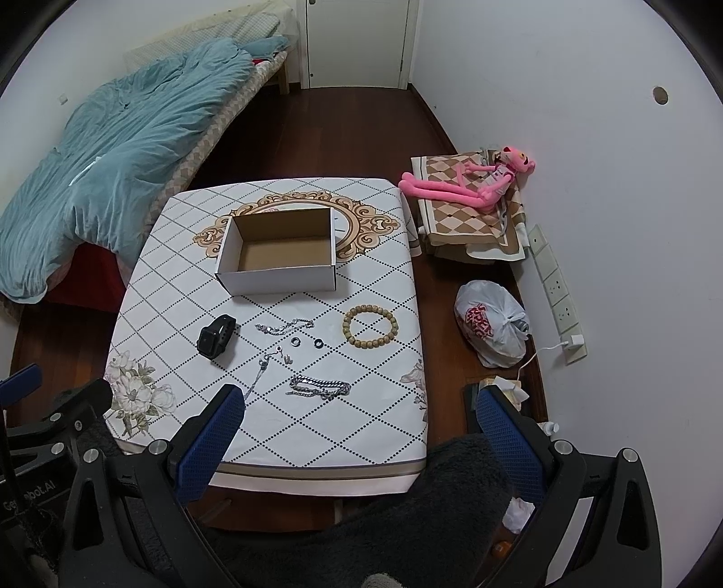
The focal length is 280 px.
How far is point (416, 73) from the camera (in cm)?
168.6
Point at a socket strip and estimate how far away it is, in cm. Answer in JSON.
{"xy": [556, 288], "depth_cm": 69.1}
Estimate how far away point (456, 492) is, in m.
0.288
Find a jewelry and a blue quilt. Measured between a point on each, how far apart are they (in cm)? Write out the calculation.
Jewelry: at (355, 311), depth ≈ 43.2 cm
Blue quilt: at (176, 101), depth ≈ 62.7 cm
Offset in the image plane ≈ 99.1 cm
Depth offset = 62.7 - 43.2 = 19.5 cm
Total distance = √(offset in the image plane² + depth offset²) = √(99.1² + 19.5²) = 101.0 cm
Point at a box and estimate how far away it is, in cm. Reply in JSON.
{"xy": [277, 252], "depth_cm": 48.1}
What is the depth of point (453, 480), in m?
0.303
